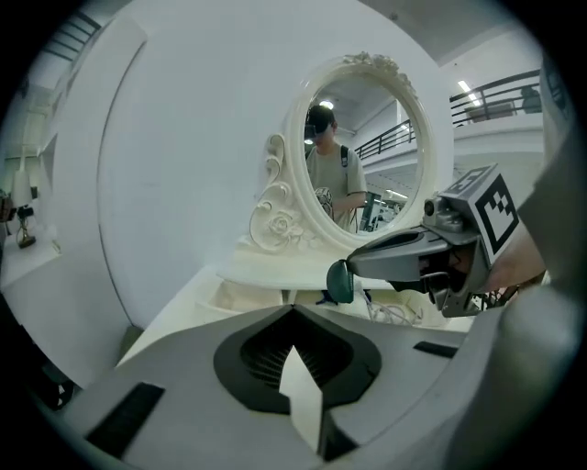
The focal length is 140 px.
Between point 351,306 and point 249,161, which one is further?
point 249,161

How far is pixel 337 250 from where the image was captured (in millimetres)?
398

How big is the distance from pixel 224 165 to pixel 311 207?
0.886 ft

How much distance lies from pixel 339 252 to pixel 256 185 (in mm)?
309

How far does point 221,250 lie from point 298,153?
36.0 centimetres

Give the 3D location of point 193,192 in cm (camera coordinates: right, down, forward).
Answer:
(-30.2, -12.8, 35.7)

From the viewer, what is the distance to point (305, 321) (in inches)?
3.30

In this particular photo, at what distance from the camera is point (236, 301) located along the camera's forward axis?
0.298 metres

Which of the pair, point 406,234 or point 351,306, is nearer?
point 406,234

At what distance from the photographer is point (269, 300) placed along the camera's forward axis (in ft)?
0.943

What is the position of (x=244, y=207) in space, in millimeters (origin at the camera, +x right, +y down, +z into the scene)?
(-139, -78, 379)

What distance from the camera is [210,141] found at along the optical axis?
0.319 metres

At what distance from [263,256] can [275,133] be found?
32.9 cm

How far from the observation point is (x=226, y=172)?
348 mm

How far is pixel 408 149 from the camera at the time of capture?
2.364 meters

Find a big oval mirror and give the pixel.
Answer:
(367, 138)

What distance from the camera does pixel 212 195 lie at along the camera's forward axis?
36.4 centimetres

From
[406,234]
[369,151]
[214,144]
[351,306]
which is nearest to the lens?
[406,234]
